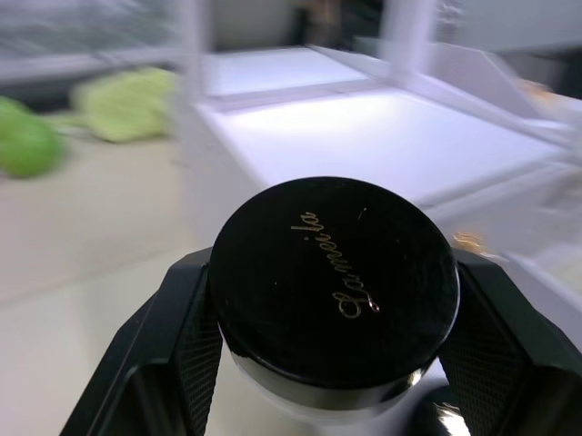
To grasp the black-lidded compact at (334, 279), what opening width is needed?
4.7 cm
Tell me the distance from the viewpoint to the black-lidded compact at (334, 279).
7.0 cm
